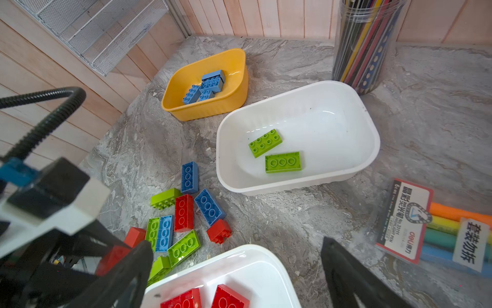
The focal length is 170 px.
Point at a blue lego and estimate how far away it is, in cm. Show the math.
Pixel: (190, 168)
Edge pixels: (189, 162), (189, 193)
Apparent size = 193 - 162 = 31 px
Actual size ≈ 7.1 cm
Depth = focal length × actual size / apparent size = 170 × 7.1 / 31 = 38.9 cm
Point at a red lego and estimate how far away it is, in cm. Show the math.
Pixel: (219, 231)
Edge pixels: (212, 225), (225, 238)
Apparent size = √((225 - 212)² + (238 - 225)²) = 18 px
Actual size ≈ 3.0 cm
Depth = focal length × actual size / apparent size = 170 × 3.0 / 18 = 28.3 cm
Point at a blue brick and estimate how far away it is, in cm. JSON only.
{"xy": [166, 222], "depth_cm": 36.6}
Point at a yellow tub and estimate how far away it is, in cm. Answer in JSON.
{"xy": [229, 61], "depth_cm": 48.5}
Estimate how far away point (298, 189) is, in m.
0.30
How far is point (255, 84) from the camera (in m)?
0.46
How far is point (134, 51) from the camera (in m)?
0.70
